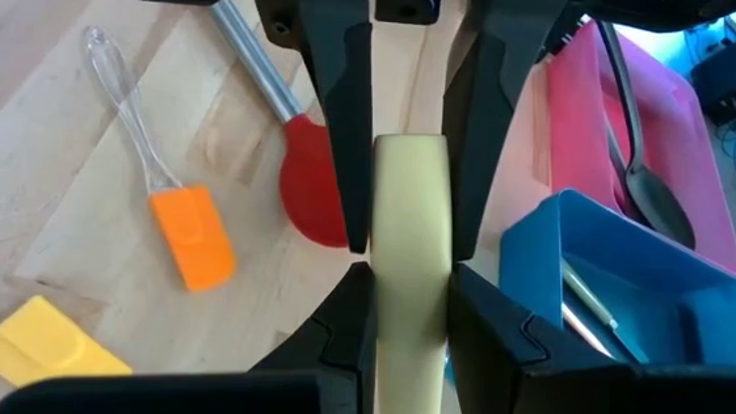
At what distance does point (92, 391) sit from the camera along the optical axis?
0.112 ft

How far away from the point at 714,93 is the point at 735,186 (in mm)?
649

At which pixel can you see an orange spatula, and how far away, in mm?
[193,236], 242 mm

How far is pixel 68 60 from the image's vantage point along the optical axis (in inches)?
10.06

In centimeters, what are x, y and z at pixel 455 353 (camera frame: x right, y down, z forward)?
(2.0, 3.3, 9.6)

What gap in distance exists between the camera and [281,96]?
30.0cm

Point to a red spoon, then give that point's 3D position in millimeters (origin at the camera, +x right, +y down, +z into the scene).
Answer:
[308,189], at (-37, -11, 272)

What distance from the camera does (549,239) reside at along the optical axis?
0.981 feet

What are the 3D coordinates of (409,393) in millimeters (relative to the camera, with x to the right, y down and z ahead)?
(10, 45, 101)

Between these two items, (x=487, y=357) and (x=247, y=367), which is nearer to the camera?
(x=487, y=357)

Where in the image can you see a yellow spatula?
[49,345]

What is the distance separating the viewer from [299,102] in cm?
32.0

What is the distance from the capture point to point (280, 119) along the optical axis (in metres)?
0.303

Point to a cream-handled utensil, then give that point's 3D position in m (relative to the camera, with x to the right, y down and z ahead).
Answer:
(409, 282), at (0.009, 0.017, 0.096)

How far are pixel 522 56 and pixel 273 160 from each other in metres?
0.218

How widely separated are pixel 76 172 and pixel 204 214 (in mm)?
69

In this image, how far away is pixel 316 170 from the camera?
10.88 inches

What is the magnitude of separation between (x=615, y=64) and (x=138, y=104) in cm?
45.0

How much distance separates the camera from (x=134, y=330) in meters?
0.217

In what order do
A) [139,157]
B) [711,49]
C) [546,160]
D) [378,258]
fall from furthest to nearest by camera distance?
[711,49] > [546,160] > [139,157] > [378,258]

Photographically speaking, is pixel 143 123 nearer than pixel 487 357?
No
